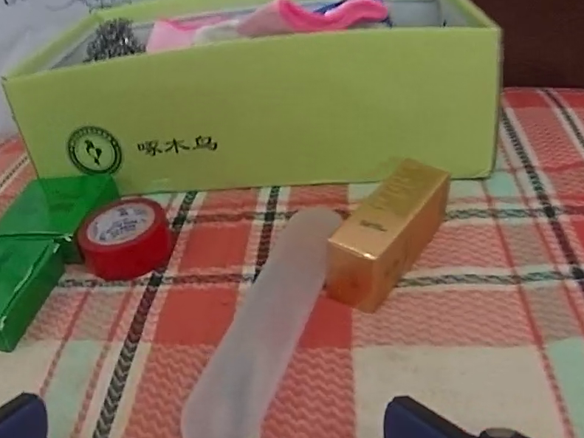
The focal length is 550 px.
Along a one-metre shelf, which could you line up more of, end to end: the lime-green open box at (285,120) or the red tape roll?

the red tape roll

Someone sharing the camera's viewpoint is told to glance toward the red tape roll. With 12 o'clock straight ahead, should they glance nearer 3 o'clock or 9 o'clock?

9 o'clock

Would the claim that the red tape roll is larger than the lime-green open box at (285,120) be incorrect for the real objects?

yes

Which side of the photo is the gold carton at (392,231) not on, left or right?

left

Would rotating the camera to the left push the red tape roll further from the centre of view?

no

